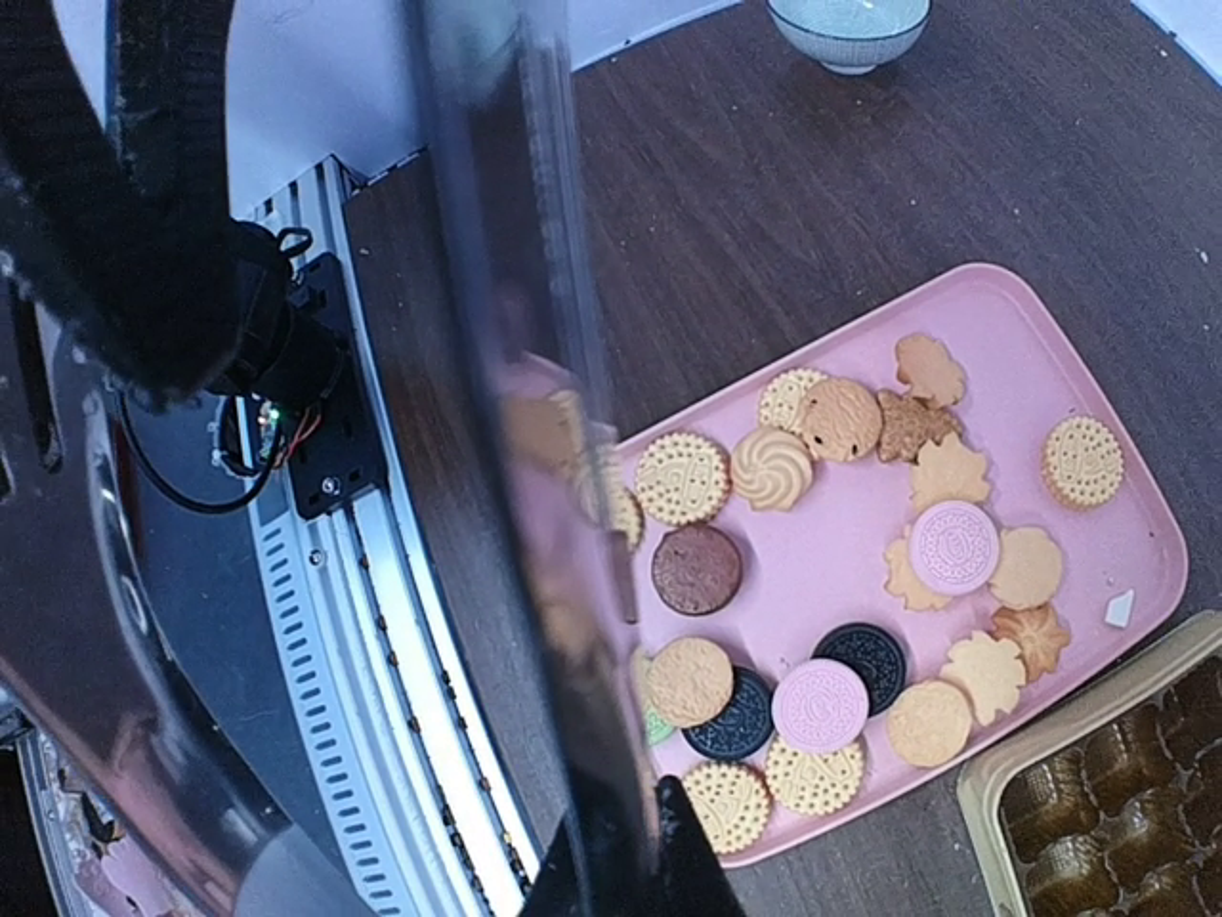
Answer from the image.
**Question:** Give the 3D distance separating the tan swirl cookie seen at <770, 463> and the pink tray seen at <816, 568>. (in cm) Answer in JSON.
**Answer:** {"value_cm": 6}

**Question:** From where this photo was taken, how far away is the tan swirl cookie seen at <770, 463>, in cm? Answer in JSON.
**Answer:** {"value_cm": 31}

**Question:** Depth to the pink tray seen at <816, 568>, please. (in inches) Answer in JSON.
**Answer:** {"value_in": 12}

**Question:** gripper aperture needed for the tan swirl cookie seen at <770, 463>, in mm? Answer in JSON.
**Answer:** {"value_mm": 39}

